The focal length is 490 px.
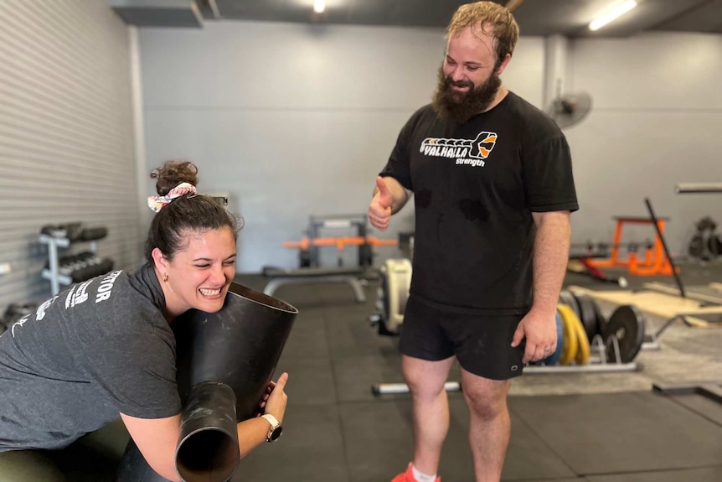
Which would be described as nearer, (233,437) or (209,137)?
(233,437)

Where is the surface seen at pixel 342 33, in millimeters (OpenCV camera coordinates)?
(-252, -2778, 6504)

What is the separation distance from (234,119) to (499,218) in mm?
5630

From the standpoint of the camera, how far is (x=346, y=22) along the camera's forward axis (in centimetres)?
640

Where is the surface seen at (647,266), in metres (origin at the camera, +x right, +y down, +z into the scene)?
(3.78, 0.33, 6.41)

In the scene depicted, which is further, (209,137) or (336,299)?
(209,137)

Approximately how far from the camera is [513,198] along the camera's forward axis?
53.3 inches

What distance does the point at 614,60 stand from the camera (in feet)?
23.1

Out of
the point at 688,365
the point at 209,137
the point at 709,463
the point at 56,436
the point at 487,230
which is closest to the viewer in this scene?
the point at 56,436

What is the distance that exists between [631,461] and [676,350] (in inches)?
66.3

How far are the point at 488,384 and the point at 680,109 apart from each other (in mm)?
7690

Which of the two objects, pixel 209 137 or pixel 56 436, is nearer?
pixel 56 436

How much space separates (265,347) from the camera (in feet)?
3.38

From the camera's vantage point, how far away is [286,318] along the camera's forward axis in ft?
3.39

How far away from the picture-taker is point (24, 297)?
3.40 meters

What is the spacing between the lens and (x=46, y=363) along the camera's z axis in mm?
998

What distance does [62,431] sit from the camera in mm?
1033

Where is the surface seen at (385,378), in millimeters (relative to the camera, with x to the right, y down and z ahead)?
(142, 789, 2795)

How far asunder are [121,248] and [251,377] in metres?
5.15

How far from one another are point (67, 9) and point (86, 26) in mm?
444

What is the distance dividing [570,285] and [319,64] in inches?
166

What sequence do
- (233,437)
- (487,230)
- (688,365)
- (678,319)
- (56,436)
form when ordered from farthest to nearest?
(678,319) > (688,365) > (487,230) > (56,436) > (233,437)

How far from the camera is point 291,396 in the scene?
2533mm
